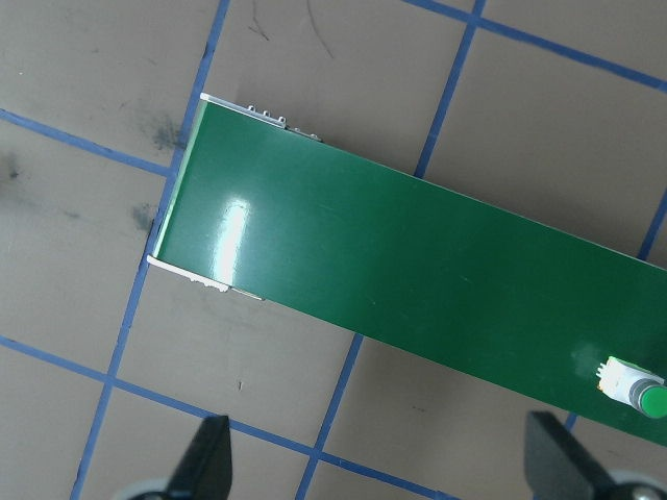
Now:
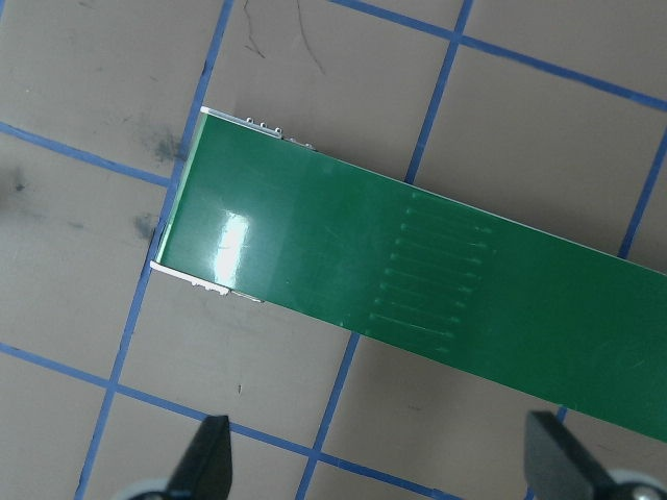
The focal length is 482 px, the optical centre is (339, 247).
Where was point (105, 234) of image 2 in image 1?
[102, 225]
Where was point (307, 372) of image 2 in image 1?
[310, 370]
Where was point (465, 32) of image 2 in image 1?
[483, 15]
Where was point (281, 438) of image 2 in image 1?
[282, 436]
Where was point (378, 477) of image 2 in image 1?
[381, 478]
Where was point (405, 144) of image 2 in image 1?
[416, 134]
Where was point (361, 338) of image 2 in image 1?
[364, 338]
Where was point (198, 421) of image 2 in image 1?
[198, 419]
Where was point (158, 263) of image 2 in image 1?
[156, 257]
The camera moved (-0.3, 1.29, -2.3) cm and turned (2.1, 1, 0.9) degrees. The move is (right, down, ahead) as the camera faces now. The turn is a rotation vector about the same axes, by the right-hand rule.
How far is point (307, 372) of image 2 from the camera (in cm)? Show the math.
Same point in image 1: (310, 370)
Lens distortion: small
With the camera's turn undone = (310, 370) rotated by (-2.1, -1, -0.9) degrees = (303, 390)
Disparity in y = 390 - 372 = 18 px
Pixels from centre = 390 - 247 = 143 px
Depth = (focal length * move down - pixels from centre * move ahead) / disparity = (482 * 1.29 - 143 * (-2.3)) / 18 = (621.78 - (-328.9)) / 18 = 950.68 / 18 = 52.8 cm
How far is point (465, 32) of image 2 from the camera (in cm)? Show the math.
Same point in image 1: (483, 15)
Lens distortion: small
With the camera's turn undone = (483, 15) rotated by (-2.1, -1, -0.9) degrees = (468, 35)
Disparity in x = 468 - 465 = 3 px, too small to triangulate
Depth ~ 50.7 cm
